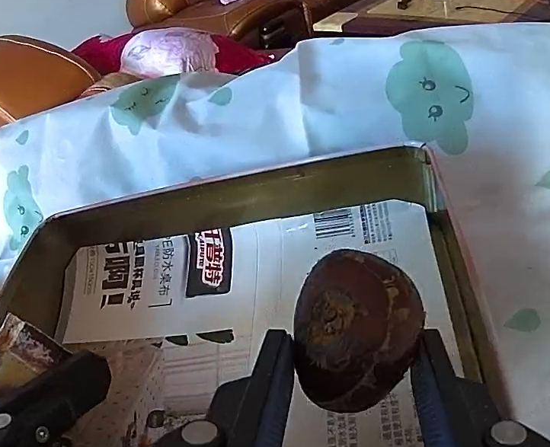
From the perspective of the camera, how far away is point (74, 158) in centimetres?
28.6

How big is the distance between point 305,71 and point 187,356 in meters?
0.160

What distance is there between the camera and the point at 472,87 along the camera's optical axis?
214 mm

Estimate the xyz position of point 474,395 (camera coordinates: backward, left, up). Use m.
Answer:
(-0.082, -0.039, -0.035)

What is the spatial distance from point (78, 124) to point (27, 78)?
3.434 ft

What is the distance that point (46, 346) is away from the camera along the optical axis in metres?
0.138

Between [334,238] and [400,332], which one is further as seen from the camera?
[334,238]

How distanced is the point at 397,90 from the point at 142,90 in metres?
0.165

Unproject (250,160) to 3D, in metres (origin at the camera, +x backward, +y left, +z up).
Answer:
(-0.244, 0.013, 0.033)

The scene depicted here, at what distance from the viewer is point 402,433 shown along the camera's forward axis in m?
0.139

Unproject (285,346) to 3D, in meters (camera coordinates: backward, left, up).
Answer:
(-0.110, -0.002, -0.029)

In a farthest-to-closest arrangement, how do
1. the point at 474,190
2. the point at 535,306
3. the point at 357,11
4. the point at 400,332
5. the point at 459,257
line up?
the point at 357,11, the point at 474,190, the point at 535,306, the point at 459,257, the point at 400,332

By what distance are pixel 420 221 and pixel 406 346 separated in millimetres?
117

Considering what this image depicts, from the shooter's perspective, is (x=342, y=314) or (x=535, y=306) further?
(x=535, y=306)

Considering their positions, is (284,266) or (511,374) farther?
(284,266)

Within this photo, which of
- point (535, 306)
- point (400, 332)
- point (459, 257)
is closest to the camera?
point (400, 332)

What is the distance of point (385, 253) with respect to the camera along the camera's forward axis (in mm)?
204

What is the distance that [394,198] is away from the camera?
8.32 inches

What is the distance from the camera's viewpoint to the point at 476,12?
4.351 feet

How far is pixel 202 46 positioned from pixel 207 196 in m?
1.263

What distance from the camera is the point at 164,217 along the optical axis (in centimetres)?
22.7

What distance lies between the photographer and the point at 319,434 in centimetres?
14.9

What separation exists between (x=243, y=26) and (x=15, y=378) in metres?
2.017
